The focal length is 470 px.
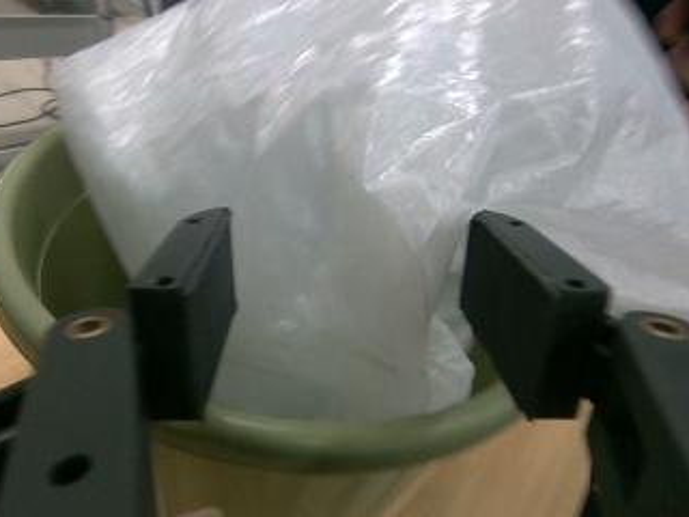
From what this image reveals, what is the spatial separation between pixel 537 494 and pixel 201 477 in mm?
272

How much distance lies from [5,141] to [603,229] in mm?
2027

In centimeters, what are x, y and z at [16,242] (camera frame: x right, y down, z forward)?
(-10.1, -0.5, 13.9)

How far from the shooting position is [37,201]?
166 mm

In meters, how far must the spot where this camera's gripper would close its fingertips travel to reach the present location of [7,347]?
0.329

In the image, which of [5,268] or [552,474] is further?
[552,474]

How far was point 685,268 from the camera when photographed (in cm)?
15.6

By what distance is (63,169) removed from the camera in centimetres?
18.3

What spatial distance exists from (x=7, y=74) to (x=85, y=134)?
8.169 feet

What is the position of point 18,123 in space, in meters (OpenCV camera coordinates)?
(-1.263, -0.521, 1.736)

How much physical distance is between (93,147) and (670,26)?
0.847ft

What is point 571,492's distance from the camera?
328 mm

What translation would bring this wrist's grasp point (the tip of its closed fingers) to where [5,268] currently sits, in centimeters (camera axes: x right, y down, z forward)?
(-9.2, 0.7, 1.4)

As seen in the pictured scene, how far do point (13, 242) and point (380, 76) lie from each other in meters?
0.126

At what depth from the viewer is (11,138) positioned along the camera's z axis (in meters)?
1.651

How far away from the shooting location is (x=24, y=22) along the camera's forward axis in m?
1.574

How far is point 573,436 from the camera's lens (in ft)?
1.202

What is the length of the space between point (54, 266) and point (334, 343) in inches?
4.83

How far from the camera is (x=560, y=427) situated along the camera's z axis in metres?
0.370

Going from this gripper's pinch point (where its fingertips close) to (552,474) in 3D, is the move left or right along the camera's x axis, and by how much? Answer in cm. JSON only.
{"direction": "right", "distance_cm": 14.7}

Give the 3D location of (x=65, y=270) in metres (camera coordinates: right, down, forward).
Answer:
(-0.118, 0.005, 0.192)

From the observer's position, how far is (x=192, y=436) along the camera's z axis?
0.323ft
